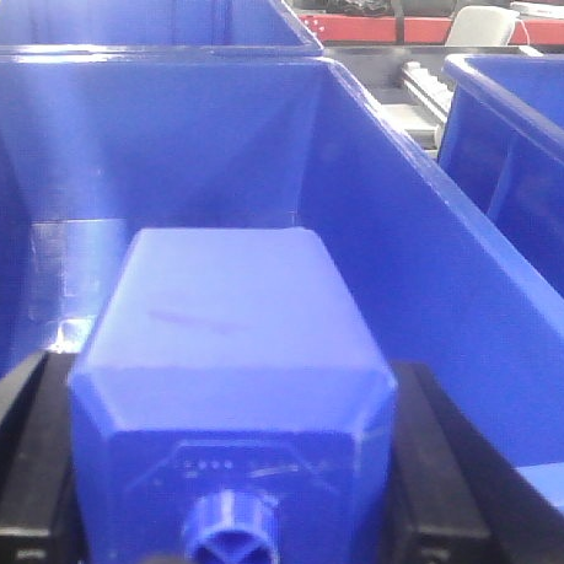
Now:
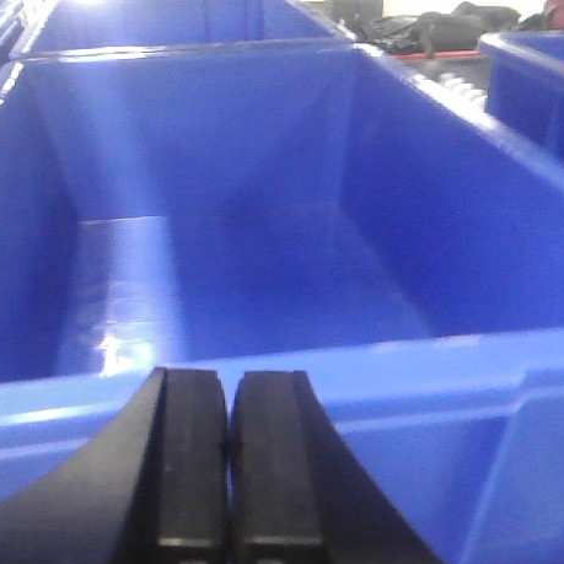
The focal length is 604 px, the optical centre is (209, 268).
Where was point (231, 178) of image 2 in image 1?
[190, 185]
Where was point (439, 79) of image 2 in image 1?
[405, 67]
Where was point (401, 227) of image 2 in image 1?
[354, 257]
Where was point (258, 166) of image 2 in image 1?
[218, 174]
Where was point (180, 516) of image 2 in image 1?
on the gripper
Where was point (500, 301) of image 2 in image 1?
[440, 359]
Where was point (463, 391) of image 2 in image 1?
hidden
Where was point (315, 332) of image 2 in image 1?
hidden
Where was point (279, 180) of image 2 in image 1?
[239, 188]
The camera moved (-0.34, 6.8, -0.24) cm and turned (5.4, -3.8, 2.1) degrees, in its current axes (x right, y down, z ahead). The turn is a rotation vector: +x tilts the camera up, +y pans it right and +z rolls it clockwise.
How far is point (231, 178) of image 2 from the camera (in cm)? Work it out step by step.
Same point in image 1: (190, 185)
Lens distortion: small
With the camera's turn undone = (190, 185) rotated by (-5.4, 3.8, -2.1) degrees = (228, 242)
Disparity in y = 242 - 178 = 64 px
Pixels from centre = 242 - 268 = -26 px
Depth = (focal length * move down - pixels from centre * move ahead) / disparity = (604 * 6.8 - (-26) * (-0.24)) / 64 = (4107.2 - 6.24) / 64 = 4100.96 / 64 = 64.1 cm
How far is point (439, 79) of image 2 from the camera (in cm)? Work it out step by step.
Same point in image 1: (405, 67)
Lens distortion: small
With the camera's turn undone = (405, 67) rotated by (-5.4, 3.8, -2.1) degrees = (438, 117)
Disparity in y = 117 - 79 = 38 px
Pixels from centre = 117 - 268 = -151 px
Depth = (focal length * move down - pixels from centre * move ahead) / disparity = (604 * 6.8 - (-151) * (-0.24)) / 38 = (4107.2 - 36.24) / 38 = 4070.96 / 38 = 107.1 cm
